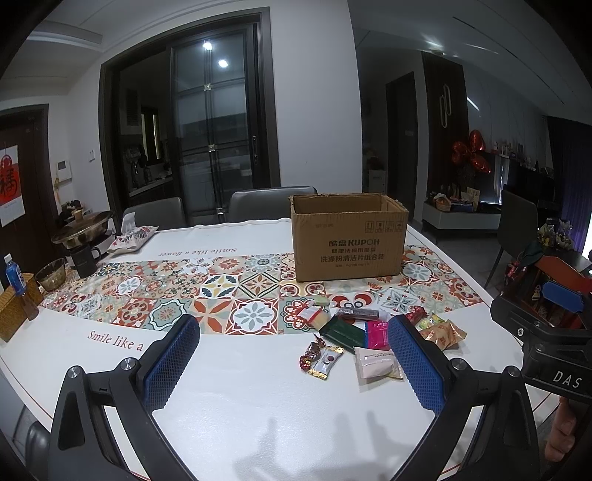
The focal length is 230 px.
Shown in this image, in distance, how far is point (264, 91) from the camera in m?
1.253

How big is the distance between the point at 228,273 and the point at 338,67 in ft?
5.086

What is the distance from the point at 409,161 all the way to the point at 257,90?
2337mm

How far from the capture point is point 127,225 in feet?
2.323

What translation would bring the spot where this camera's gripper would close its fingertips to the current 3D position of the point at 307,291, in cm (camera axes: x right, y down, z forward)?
(2.9, 4.4, 31.8)

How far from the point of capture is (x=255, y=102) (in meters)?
1.355

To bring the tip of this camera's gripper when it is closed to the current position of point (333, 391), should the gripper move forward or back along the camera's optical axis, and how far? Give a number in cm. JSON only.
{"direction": "forward", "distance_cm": 11.8}

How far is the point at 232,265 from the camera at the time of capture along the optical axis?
1.846 feet

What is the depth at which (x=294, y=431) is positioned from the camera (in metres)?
0.202

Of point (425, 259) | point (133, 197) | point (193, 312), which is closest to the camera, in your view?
point (193, 312)

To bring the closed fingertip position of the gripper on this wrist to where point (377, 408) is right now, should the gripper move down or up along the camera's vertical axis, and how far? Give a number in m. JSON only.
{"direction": "down", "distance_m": 0.157}

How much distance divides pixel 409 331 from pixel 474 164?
2876 millimetres

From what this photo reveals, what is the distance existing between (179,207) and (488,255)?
2.881 meters

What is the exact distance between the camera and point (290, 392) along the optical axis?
253 mm

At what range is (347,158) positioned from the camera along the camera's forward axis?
1.479 meters

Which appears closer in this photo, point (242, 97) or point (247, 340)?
point (247, 340)

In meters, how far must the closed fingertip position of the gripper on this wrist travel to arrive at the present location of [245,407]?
0.199

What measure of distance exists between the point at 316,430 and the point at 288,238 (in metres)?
0.558

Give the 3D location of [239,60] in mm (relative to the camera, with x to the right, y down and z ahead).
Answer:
(-394, -1413, 1208)

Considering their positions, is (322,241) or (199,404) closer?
(199,404)

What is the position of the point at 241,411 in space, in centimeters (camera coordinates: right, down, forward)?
(-6.5, 19.8, 22.6)

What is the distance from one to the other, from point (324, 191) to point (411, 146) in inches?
77.48

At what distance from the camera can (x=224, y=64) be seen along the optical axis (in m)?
1.212

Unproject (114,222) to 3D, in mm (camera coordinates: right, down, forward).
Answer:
(-1637, -272, 1607)

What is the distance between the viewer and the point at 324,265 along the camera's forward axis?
0.457 metres

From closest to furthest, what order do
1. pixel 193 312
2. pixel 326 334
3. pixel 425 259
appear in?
1. pixel 326 334
2. pixel 193 312
3. pixel 425 259

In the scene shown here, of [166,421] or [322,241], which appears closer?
[166,421]
